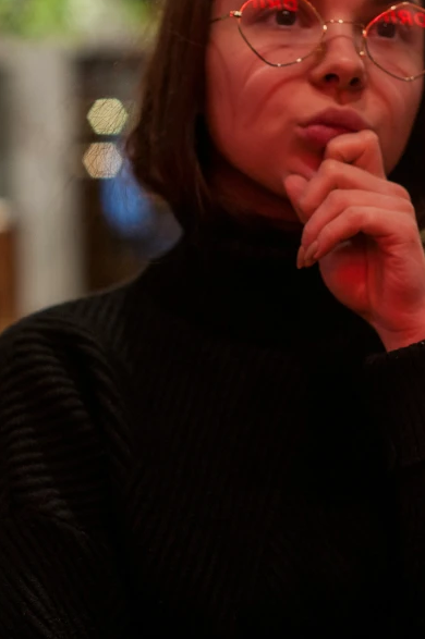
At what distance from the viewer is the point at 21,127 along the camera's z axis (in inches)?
259

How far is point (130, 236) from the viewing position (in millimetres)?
1666

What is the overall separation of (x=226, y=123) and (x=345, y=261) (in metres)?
0.19

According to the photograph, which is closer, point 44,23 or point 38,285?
point 44,23

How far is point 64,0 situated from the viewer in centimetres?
500

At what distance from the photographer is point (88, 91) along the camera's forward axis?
1.51 meters

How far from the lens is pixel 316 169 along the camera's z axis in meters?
0.99

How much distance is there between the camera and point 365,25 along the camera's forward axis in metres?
1.00

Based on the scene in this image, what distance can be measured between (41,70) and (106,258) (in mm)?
1282

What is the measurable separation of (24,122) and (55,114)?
212mm

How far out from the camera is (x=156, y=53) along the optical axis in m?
1.14

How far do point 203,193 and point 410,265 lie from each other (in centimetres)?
25

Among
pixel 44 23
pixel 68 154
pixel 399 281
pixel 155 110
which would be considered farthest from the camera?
pixel 68 154

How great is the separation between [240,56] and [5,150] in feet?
19.0

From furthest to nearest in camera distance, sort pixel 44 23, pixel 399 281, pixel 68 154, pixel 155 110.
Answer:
pixel 68 154 > pixel 44 23 > pixel 155 110 > pixel 399 281

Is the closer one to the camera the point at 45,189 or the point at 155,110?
the point at 155,110

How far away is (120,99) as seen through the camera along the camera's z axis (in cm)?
152

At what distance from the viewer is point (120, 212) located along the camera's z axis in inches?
62.1

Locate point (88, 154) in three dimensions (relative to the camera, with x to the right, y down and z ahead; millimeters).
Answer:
(-461, -617, 3905)

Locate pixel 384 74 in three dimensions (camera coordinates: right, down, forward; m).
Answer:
(0.17, -0.24, 1.01)

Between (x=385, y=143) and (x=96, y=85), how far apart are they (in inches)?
23.3

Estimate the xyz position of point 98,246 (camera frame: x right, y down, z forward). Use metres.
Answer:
(-0.75, -0.48, 6.96)

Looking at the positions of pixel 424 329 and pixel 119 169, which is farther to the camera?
pixel 119 169
